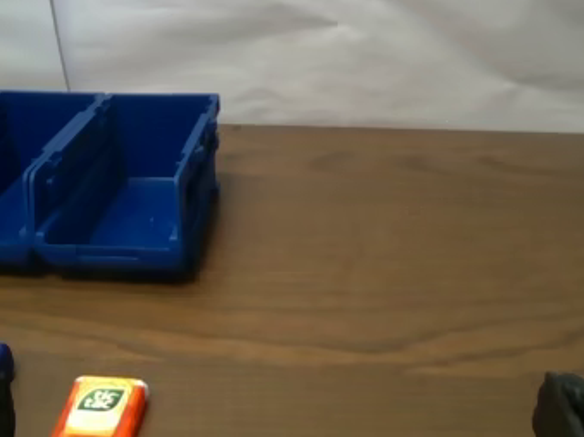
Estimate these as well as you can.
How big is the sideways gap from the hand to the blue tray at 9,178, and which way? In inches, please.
left: 9.7
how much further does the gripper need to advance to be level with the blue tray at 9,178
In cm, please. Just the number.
31.5
